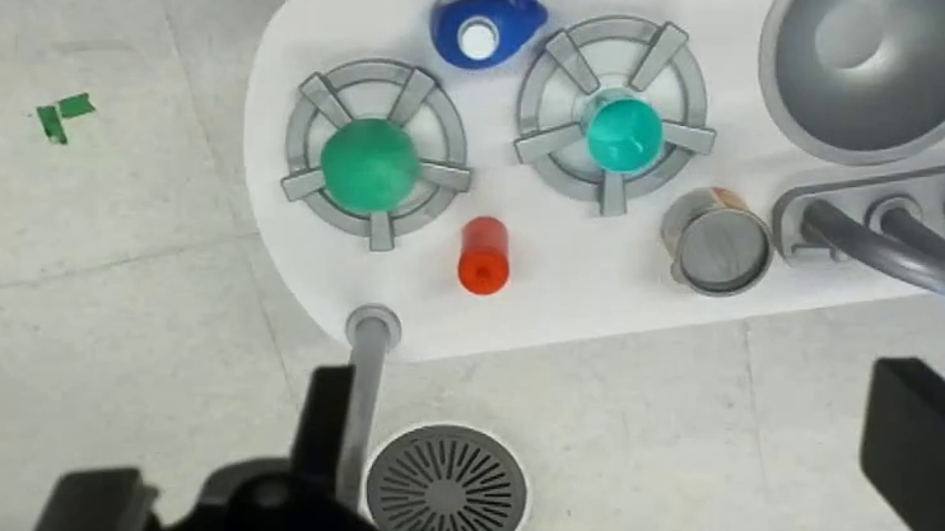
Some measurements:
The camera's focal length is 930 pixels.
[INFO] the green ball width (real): 66 mm
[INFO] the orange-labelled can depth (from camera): 640 mm
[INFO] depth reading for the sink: 672 mm
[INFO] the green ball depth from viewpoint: 617 mm
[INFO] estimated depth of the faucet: 587 mm
